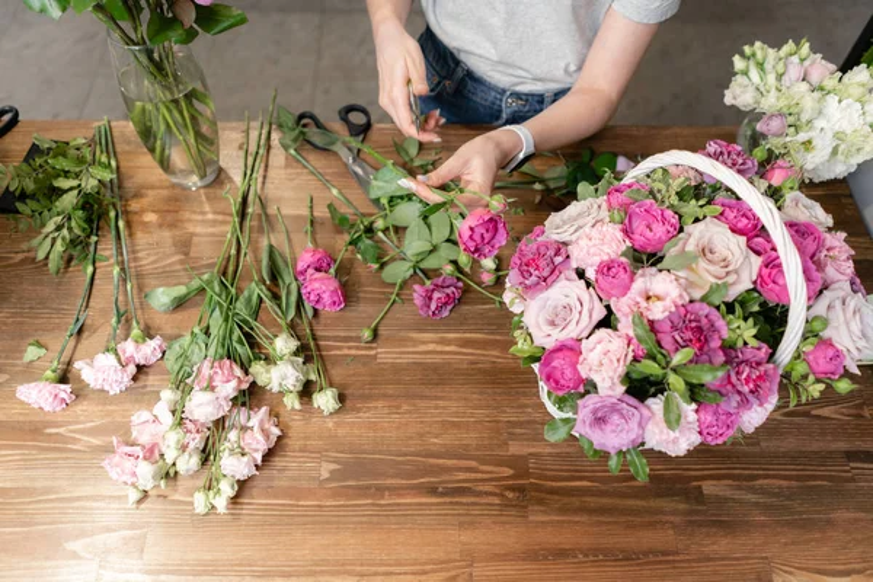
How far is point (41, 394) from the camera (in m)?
0.908
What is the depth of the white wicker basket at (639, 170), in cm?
66.0
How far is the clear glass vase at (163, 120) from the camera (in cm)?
98.0
